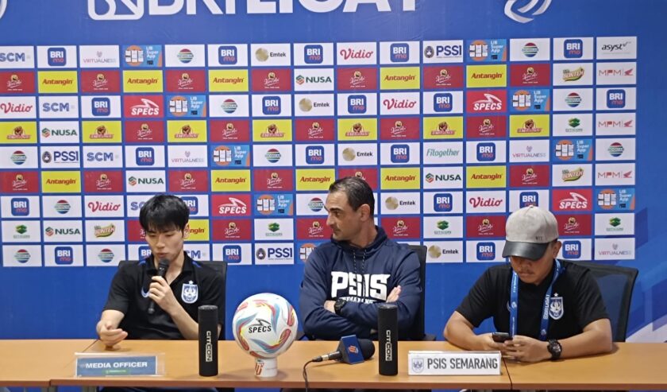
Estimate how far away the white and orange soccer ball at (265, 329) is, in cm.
233.6
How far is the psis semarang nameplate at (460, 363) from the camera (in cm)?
239.3
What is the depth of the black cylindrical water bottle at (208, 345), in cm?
241.8
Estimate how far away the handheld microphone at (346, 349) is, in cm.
254.9
